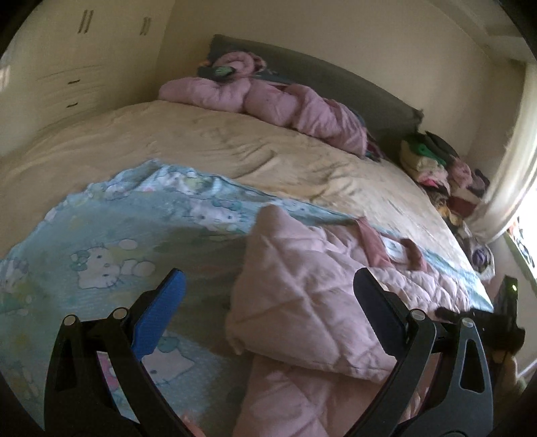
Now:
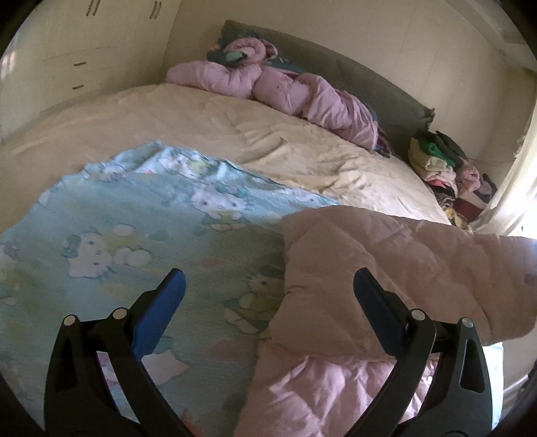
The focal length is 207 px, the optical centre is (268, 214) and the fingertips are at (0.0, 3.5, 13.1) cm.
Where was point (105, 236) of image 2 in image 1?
[112, 250]
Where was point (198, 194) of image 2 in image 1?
[196, 208]
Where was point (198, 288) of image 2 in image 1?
[199, 293]
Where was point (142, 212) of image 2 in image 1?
[144, 227]
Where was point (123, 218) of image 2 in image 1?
[127, 233]
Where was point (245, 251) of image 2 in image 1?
[241, 259]
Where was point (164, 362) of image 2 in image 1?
[172, 360]
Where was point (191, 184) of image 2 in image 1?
[189, 200]
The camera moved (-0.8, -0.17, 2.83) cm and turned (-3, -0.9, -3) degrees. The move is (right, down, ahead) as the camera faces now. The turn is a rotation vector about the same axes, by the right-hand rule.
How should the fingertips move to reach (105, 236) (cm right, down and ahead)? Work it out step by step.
In image 1: (112, 250)
Lens distortion: noticeable, but triangulation still works here
With the camera's turn undone = (112, 250) rotated by (3, 0.9, 3) degrees = (117, 231)
Shift in x = 117 - 105 = 12 px
Pixels from centre = 117 - 268 = -151 px
Depth = (focal length * move right - pixels from centre * move ahead) / shift = (207 * (-0.8) - (-151) * 2.83) / 12 = (-165.6 - (-427.33)) / 12 = 261.73 / 12 = 21.8 cm
Right of the camera ~ -22.2 cm
Down from the camera ~ 3.0 cm
From the fingertips = (right, down, depth) - fingertips = (-22.2, 3.0, 21.8) - (0.0, 3.5, 13.1) = (-22.2, -0.5, 8.7) cm
Would the fingertips close on that exact spot? no
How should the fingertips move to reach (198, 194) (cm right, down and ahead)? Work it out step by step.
In image 1: (196, 208)
Lens distortion: small
With the camera's turn undone = (196, 208) rotated by (3, 0.9, 3) degrees = (200, 194)
Shift in x = 200 - 198 = 2 px, too small to triangulate
Estimated depth ~ 33.3 cm
Right of the camera ~ -11.6 cm
Down from the camera ~ -3.4 cm
From the fingertips = (right, down, depth) - fingertips = (-11.6, -3.4, 33.3) - (0.0, 3.5, 13.1) = (-11.6, -6.9, 20.2) cm
Would the fingertips close on that exact spot? no
